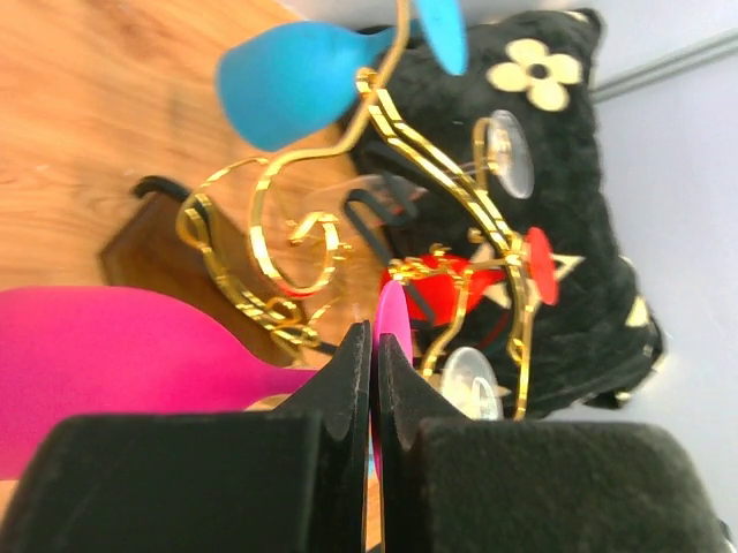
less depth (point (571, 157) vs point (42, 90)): point (42, 90)
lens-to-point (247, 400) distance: 164 mm
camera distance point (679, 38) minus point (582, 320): 142 mm
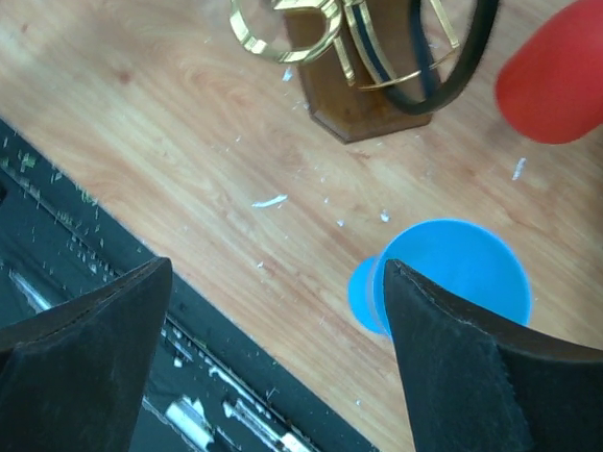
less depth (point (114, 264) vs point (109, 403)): point (109, 403)
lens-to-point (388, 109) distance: 401 mm
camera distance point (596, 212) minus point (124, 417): 288 mm
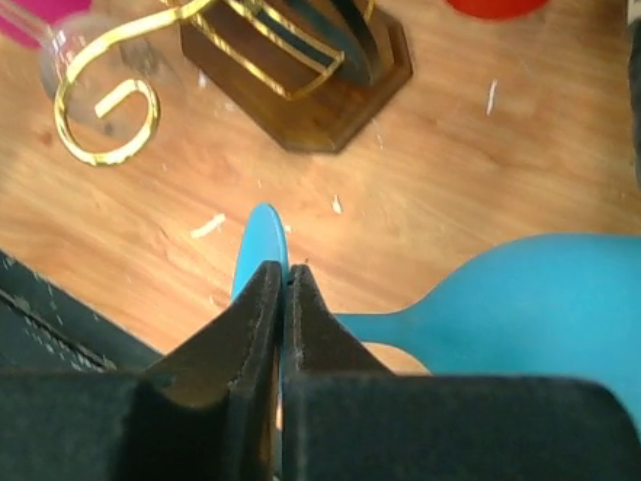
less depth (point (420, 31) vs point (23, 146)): point (420, 31)
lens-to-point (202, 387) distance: 74 mm
